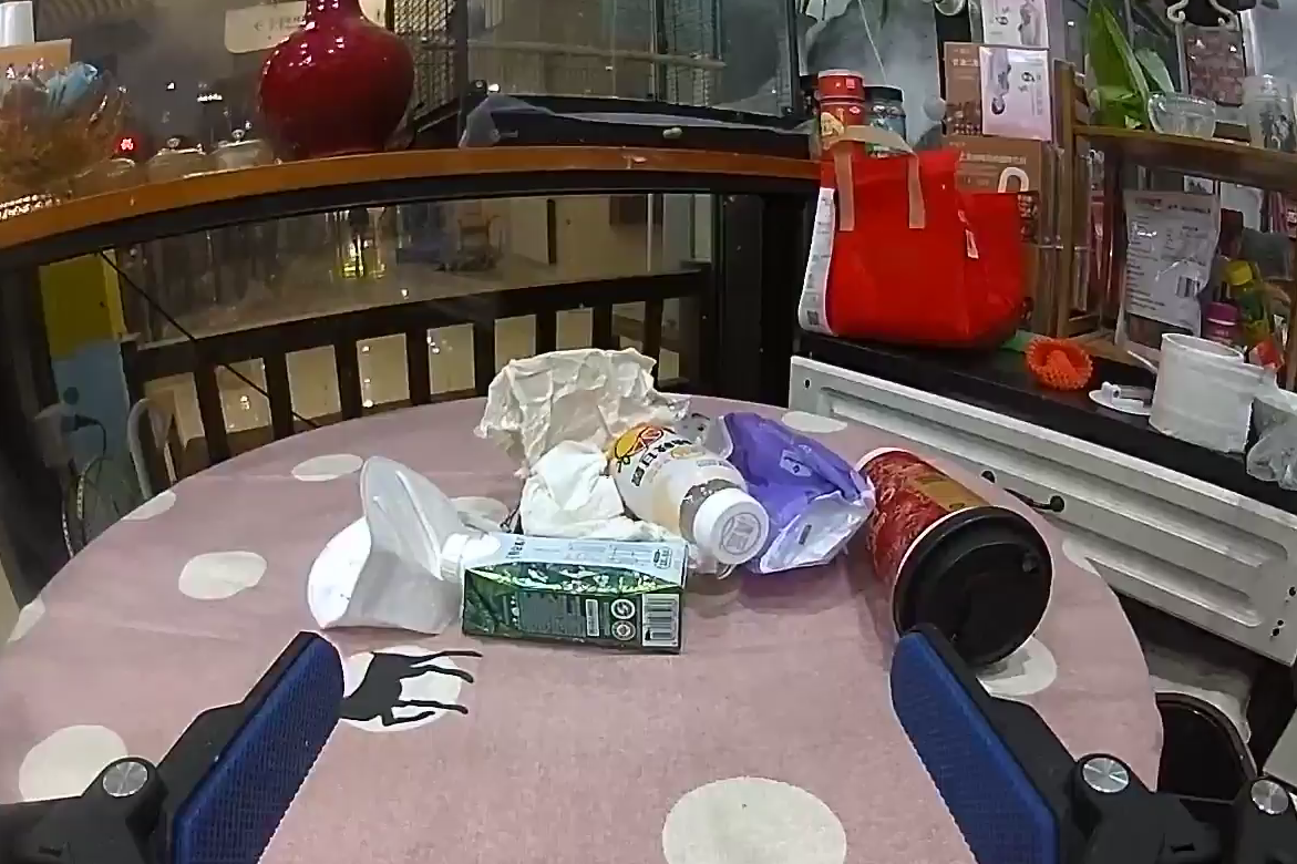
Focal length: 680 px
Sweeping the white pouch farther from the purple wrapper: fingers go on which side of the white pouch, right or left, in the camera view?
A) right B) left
A
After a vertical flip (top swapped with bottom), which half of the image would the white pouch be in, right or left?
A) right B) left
B
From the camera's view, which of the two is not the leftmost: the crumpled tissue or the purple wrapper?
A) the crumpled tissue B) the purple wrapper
B
